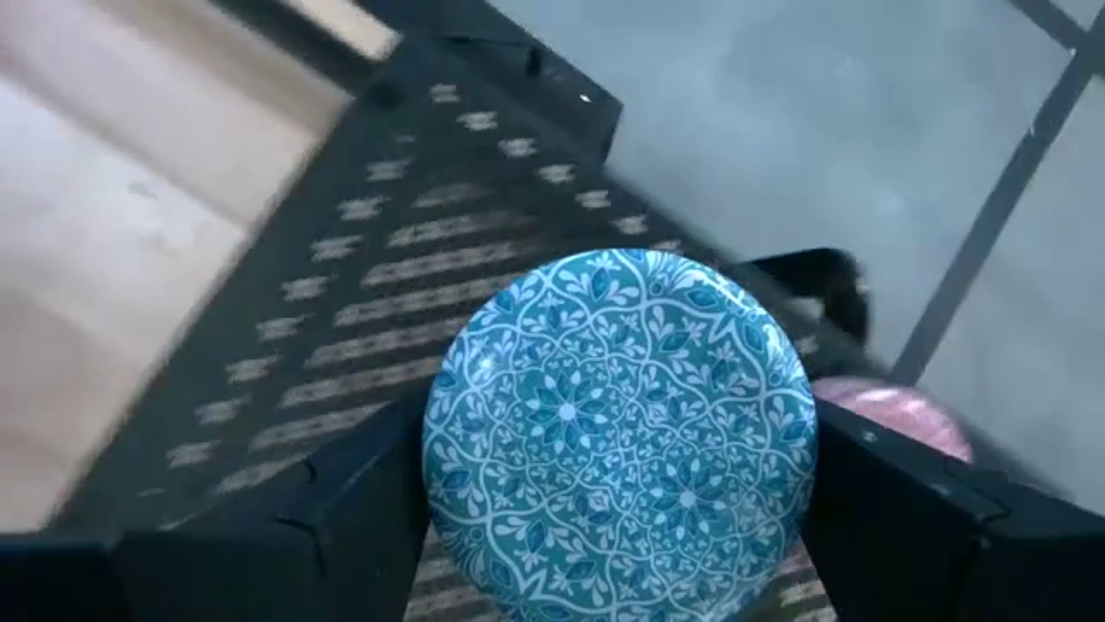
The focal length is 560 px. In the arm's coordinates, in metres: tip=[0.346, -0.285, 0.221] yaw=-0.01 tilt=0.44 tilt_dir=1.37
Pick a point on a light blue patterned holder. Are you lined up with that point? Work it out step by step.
Light blue patterned holder: pixel (618, 434)
Spot straight below the gripper: (616, 408)
Gap right in the picture: about -0.005 m
Gap up in the picture: about -0.002 m
Picture right, in the arm's axes = (cos(yaw), sin(yaw)) = (cos(-0.01), sin(-0.01)) = (1.000, -0.010)
Picture up, in the arm's axes = (-sin(yaw), cos(yaw)) = (0.010, 1.000)
Move = gap right * picture right + gap up * picture up = -0.005 * (1.000, -0.010) + (-0.002) * (0.010, 1.000) = (-0.005, -0.002) m
New position = tip + move = (0.346, -0.285) + (-0.005, -0.002) = (0.341, -0.287) m
Length of the move = sqrt((-0.005)^2 + (-0.002)^2) = 0.005 m
Lined up (within 0.02 m)? 0.005 < 0.02, so yes
